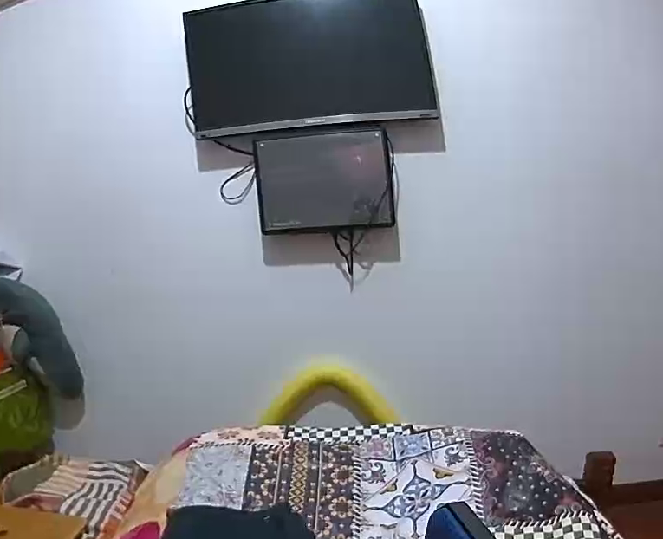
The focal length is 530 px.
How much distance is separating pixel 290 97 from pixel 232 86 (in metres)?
0.177

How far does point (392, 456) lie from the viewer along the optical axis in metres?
0.889

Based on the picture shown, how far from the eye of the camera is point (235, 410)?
1.683m

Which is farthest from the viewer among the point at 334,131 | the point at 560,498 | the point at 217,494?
the point at 334,131

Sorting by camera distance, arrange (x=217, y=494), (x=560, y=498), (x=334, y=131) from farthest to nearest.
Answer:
(x=334, y=131) > (x=217, y=494) > (x=560, y=498)

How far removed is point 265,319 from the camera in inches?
65.10

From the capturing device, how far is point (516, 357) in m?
1.621

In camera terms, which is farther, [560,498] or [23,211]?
[23,211]

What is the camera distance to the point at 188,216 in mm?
1644

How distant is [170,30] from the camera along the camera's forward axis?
159.4 cm

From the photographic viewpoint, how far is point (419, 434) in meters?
0.930

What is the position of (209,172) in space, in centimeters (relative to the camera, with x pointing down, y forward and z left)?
(-30.7, 162.9, 36.9)

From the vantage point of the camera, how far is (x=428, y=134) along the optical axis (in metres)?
1.577

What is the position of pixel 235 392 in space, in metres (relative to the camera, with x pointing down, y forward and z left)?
(0.395, 1.678, 0.307)

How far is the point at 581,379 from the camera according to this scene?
1614mm

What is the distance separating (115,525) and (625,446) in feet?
5.439

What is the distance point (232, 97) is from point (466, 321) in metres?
0.967

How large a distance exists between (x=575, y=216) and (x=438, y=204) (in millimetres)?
453

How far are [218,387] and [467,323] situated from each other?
822mm

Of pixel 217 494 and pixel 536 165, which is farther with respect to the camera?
pixel 536 165

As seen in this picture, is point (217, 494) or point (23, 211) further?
point (23, 211)

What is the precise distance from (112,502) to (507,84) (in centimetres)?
157.3

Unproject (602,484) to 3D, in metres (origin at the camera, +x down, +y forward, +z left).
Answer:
(0.416, 0.983, -0.611)
